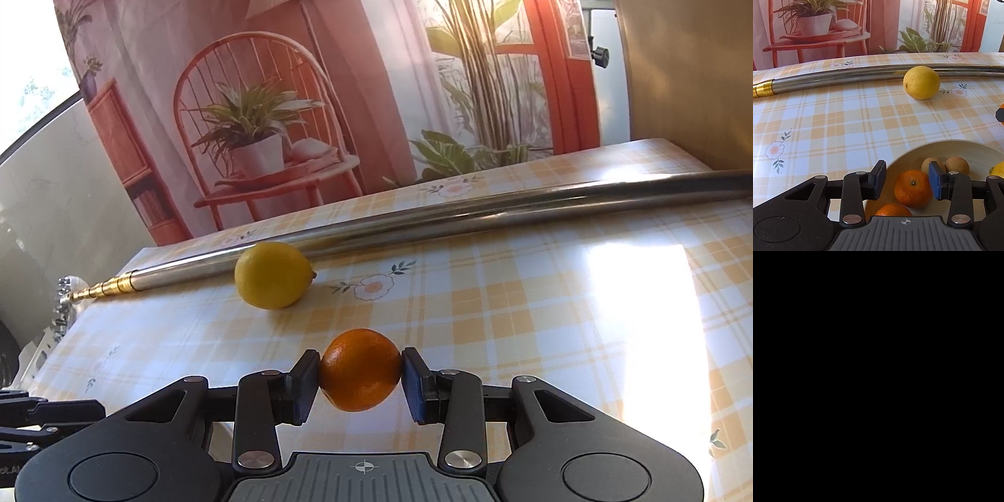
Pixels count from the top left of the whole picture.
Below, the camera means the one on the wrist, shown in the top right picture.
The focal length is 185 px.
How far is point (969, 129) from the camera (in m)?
0.266
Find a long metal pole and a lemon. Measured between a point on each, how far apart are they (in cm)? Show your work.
Long metal pole: pixel (860, 78), depth ≈ 32.1 cm
Lemon: pixel (921, 82), depth ≈ 27.6 cm
Gap across the image ≈ 10.7 cm
Depth gap = 32.1 - 27.6 = 4.5 cm
Straight-line distance = sqrt(gap across the image^2 + depth gap^2) = sqrt(10.7^2 + 4.5^2) = 11.6 cm
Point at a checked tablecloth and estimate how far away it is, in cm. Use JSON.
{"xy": [823, 132], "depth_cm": 23.7}
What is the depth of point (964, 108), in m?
0.302
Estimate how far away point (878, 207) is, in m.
0.148
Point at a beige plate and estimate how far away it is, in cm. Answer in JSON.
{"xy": [959, 149], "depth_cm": 20.7}
